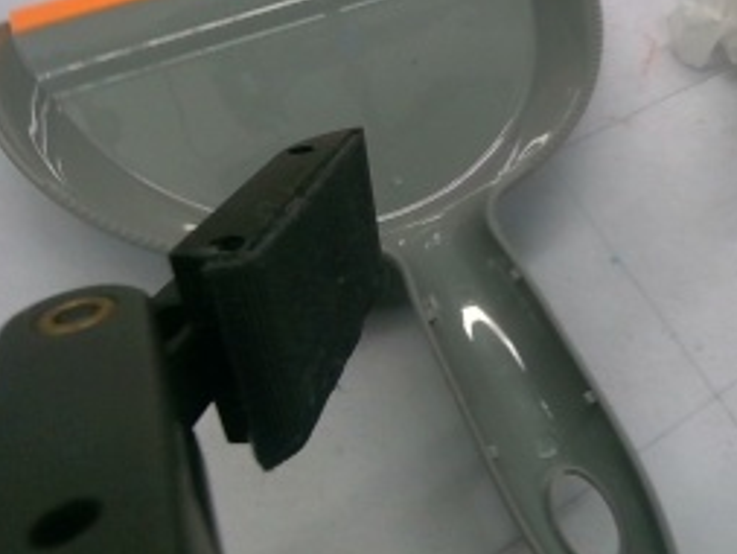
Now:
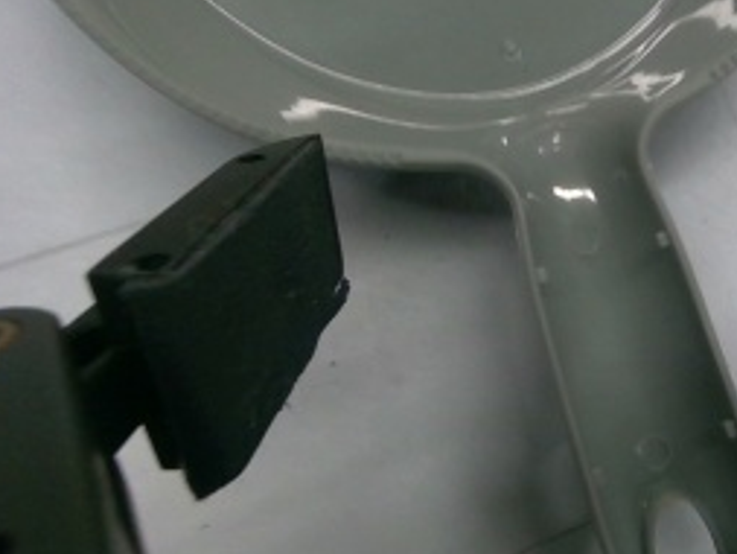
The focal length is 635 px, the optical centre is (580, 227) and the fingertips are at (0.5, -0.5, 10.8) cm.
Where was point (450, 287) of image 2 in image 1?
[374, 367]
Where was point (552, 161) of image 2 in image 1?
[435, 251]
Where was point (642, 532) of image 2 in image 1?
[546, 508]
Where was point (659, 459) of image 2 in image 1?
[550, 446]
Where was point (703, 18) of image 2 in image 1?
[539, 140]
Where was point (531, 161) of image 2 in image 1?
[420, 253]
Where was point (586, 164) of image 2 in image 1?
[459, 245]
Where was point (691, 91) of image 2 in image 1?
[526, 169]
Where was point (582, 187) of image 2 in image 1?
[459, 264]
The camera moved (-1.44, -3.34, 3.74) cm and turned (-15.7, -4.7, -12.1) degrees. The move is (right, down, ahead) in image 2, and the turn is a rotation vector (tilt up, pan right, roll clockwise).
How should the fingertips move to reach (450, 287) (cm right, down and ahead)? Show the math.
Match in image 1: (374, 367)
Lens distortion: small
Without the rotation = (374, 367) rotated by (15.7, 4.7, 12.1) degrees = (427, 152)
Shift in y = 152 - 287 = -135 px
Pixels from centre = 152 - 227 = -75 px
Depth = (focal length * move down - pixels from centre * move ahead) / shift = (635 * (-3.34) - (-75) * 3.74) / (-135) = (-2120.9 - (-280.5)) / (-135) = -1840.4 / (-135) = 13.6 cm
Right of the camera = (x - centre x) * depth / focal length = (450 - 580) * 13.6 / 635 = -2.8 cm
Down from the camera = (y - centre y) * depth / focal length = (287 - 227) * 13.6 / 635 = 1.3 cm
From the fingertips = (right, down, depth) - fingertips = (-2.8, 1.3, 13.6) - (0.5, -0.5, 10.8) = (-3.3, 1.8, 2.8) cm
Is that point where the fingertips would close? no
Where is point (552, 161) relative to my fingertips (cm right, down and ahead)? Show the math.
Match in image 1: (435, 251)
Lens distortion: small
Without the rotation = (435, 251) rotated by (15.7, 4.7, 12.1) degrees = (502, 50)
Shift in y = 50 - 161 = -111 px
Pixels from centre = 50 - 227 = -177 px
Depth = (focal length * move down - pixels from centre * move ahead) / shift = (635 * (-3.34) - (-177) * 3.74) / (-111) = (-2120.9 - (-661.98)) / (-111) = -1458.92 / (-111) = 13.1 cm
Right of the camera = (x - centre x) * depth / focal length = (552 - 580) * 13.1 / 635 = -0.6 cm
Down from the camera = (y - centre y) * depth / focal length = (161 - 227) * 13.1 / 635 = -1.4 cm
From the fingertips = (right, down, depth) - fingertips = (-0.6, -1.4, 13.1) - (0.5, -0.5, 10.8) = (-1.1, -0.9, 2.3) cm
Is that point where the fingertips would close? no
